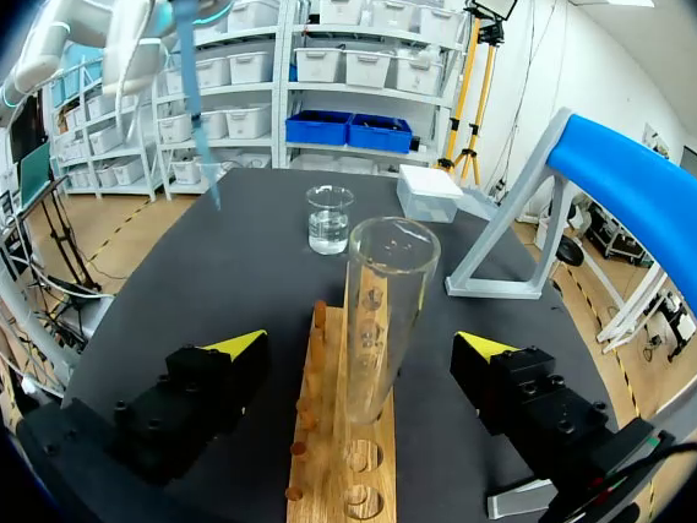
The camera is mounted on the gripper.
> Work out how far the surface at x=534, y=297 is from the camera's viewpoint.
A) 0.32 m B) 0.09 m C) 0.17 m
A
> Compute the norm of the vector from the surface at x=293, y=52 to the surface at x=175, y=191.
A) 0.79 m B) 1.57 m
B
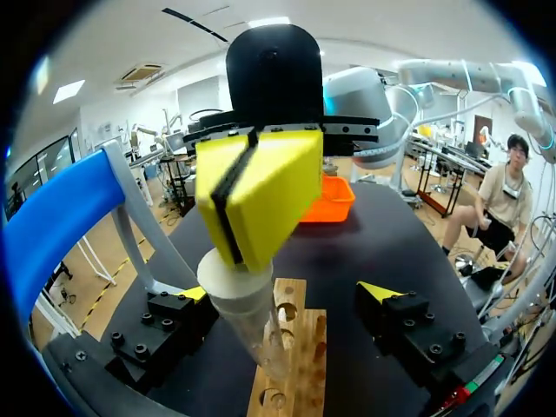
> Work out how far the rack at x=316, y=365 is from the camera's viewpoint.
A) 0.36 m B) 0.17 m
B
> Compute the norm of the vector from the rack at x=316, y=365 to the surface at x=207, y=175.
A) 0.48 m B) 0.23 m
B
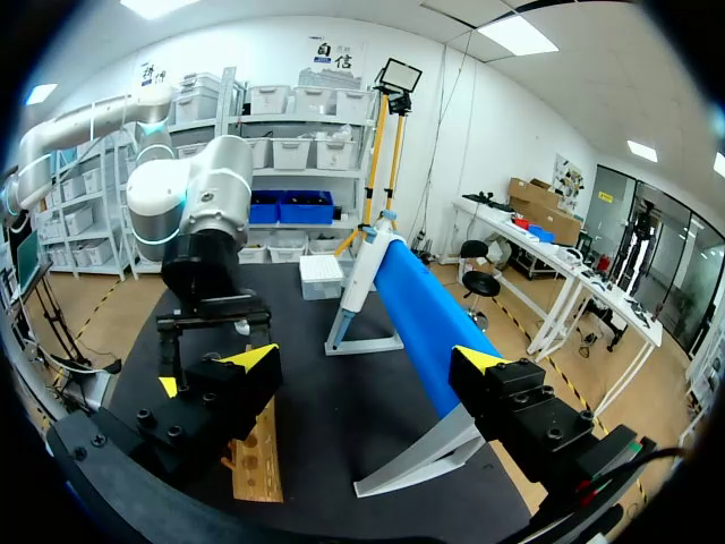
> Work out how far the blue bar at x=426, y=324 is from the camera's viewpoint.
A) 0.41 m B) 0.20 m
B
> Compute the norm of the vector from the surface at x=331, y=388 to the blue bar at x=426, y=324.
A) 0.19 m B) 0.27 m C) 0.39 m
B
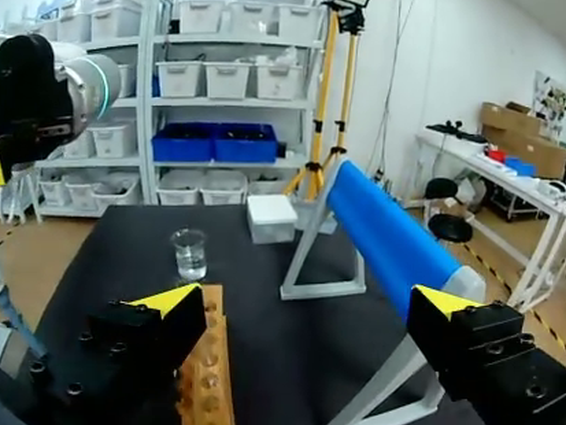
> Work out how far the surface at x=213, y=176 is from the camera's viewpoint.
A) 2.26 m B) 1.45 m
A
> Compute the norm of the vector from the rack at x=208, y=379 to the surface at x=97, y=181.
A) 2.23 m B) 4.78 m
A
